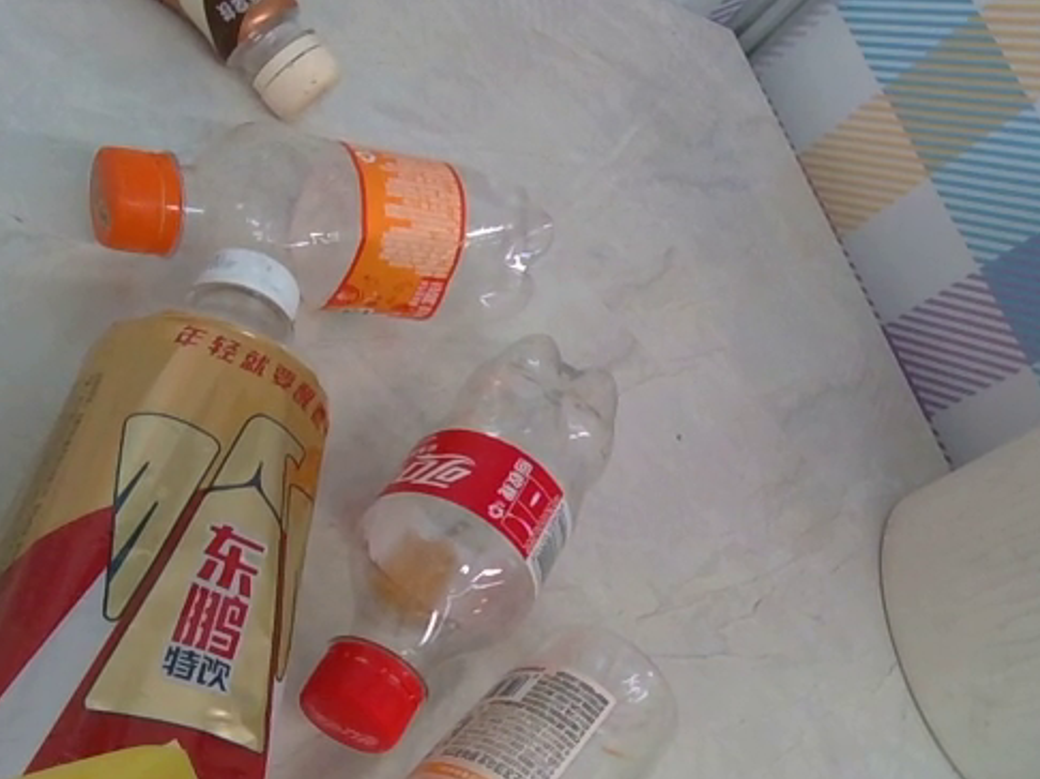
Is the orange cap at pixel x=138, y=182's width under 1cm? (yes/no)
no
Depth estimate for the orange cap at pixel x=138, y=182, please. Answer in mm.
The camera is 241mm from the orange cap at pixel x=138, y=182.
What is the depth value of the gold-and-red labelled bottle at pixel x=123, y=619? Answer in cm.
17.0cm.
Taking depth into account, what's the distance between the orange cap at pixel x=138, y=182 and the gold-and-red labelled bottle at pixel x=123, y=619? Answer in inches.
Around 5.5in.
